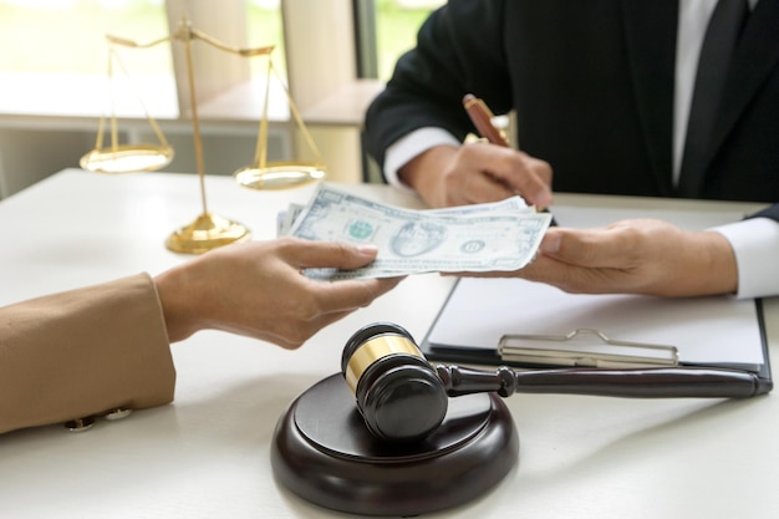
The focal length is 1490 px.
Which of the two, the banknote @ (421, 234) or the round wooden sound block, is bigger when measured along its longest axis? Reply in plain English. It's the banknote.
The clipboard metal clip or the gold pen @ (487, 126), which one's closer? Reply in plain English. That's the clipboard metal clip.
